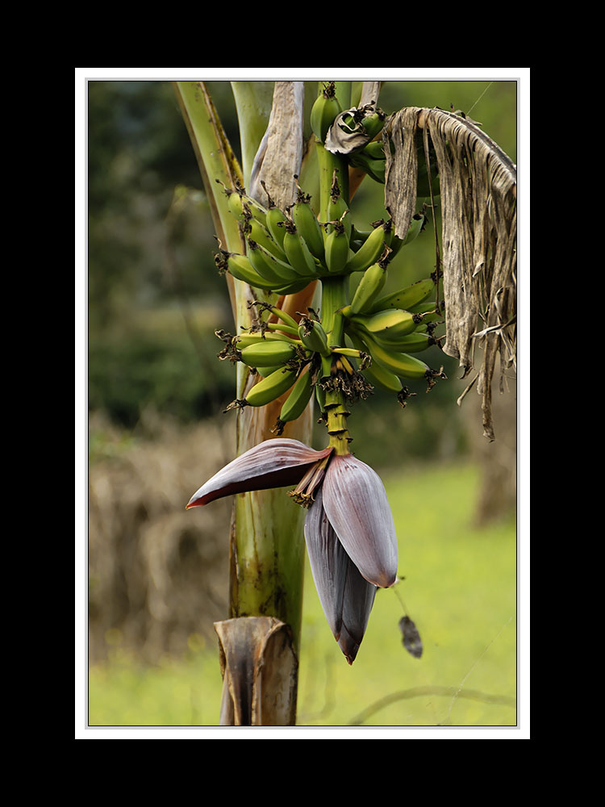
Camera distance of the green banana near <307, 223>? In m, please. Round it. Just the number. Answer: 1.5
Camera-to-dried leaf sheath near <463, 235> range? In m, please. Round it. Just the number. Answer: 1.5
Report the depth value at the banana stalk near <270, 508>. In m, please. Round it. Just the number. Answer: 1.6
